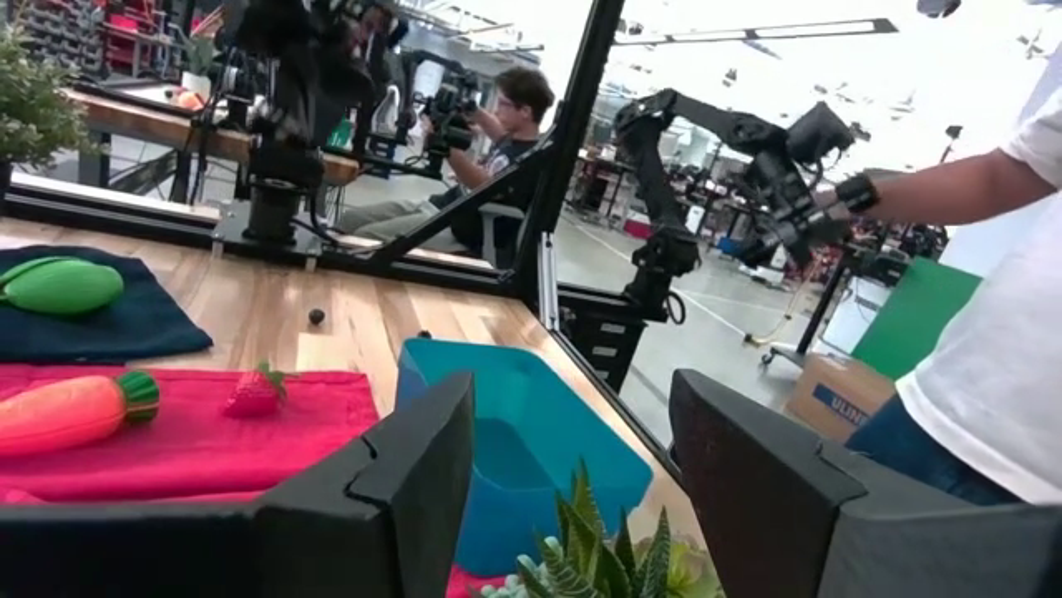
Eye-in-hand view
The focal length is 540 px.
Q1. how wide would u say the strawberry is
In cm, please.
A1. 3.3

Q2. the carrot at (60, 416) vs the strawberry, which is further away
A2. strawberry

